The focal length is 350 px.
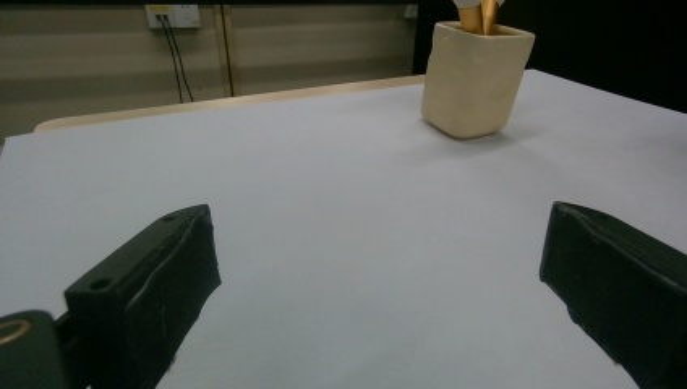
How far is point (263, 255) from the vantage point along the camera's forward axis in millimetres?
232

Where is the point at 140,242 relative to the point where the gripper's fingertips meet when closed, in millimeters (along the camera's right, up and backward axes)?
(-53, -3, 39)

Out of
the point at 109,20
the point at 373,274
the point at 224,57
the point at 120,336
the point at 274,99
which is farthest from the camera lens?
the point at 224,57

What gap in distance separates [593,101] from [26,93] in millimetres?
1568

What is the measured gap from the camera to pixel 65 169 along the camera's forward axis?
30.3cm

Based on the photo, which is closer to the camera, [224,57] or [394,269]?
[394,269]

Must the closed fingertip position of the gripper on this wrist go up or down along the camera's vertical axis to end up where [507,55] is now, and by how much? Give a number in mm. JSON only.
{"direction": "up", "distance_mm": 144}

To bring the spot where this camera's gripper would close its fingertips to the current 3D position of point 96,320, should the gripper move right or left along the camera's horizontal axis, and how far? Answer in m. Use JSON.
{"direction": "left", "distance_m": 0.052}

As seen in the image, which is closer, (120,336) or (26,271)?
(120,336)

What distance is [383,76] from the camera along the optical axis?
1.790 meters

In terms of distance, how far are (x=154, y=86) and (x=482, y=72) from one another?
1.337 meters

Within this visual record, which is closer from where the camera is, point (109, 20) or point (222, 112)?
point (222, 112)

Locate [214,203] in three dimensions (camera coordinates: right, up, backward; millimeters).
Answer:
(-101, -7, -275)

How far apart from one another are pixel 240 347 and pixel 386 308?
8.1cm

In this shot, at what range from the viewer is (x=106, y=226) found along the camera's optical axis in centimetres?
24.7

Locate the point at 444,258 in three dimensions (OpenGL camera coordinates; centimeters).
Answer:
(6.8, -4.3, -23.7)

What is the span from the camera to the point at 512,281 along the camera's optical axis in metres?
0.223

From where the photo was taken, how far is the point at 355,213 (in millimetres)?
274

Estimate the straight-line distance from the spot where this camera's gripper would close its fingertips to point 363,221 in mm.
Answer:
153

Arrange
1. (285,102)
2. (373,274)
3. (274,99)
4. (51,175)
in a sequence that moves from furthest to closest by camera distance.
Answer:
(274,99)
(285,102)
(51,175)
(373,274)

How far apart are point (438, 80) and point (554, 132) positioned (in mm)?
167

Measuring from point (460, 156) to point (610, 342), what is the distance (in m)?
0.304

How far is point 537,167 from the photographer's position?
0.349 meters

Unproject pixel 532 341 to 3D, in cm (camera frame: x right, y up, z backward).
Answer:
(10.2, -7.9, -18.8)

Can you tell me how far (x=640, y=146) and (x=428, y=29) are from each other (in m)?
1.189

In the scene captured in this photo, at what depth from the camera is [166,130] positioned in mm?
375

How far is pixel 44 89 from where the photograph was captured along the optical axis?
1.173 m
